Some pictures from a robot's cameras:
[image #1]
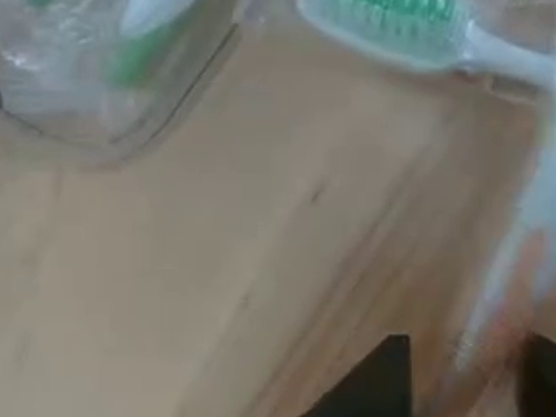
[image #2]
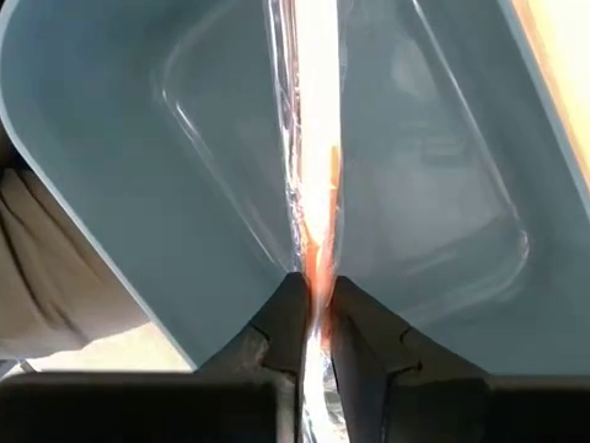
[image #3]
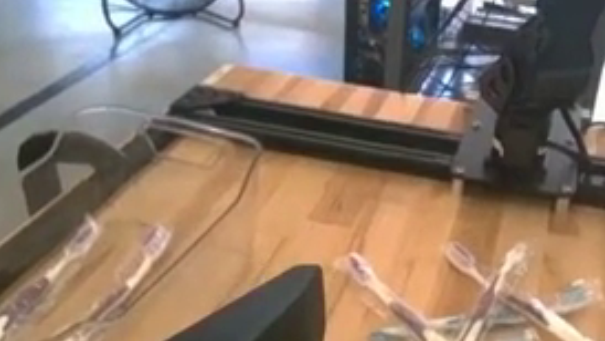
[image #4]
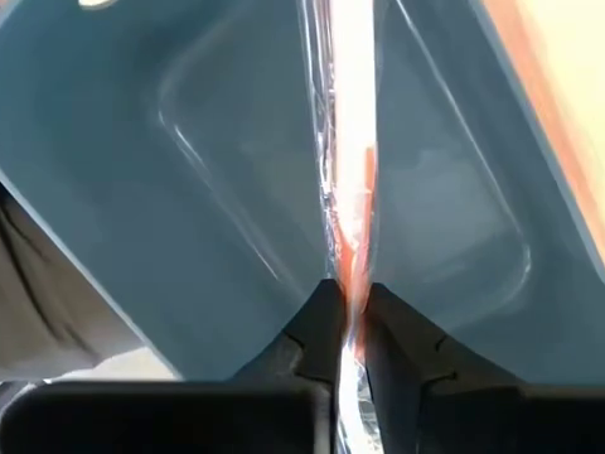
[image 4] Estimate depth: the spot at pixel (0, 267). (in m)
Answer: 0.331 metres
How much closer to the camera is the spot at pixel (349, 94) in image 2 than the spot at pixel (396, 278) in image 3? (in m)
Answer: 0.427 metres
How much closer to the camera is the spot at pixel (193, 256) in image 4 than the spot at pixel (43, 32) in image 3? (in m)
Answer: 3.372 metres
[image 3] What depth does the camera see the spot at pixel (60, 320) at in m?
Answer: 0.566 metres
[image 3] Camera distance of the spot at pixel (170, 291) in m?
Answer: 0.592 metres
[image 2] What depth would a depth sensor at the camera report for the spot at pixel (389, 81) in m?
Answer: 0.168 metres
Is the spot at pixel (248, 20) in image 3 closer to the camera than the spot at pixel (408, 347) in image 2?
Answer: No
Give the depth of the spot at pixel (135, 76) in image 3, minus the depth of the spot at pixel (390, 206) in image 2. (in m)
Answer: 2.924 metres
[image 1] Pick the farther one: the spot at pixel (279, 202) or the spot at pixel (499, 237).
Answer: The spot at pixel (279, 202)
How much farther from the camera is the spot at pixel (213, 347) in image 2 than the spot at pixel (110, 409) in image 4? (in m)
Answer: 0.122 metres
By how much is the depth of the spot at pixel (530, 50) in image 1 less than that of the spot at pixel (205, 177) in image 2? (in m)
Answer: 0.087 metres
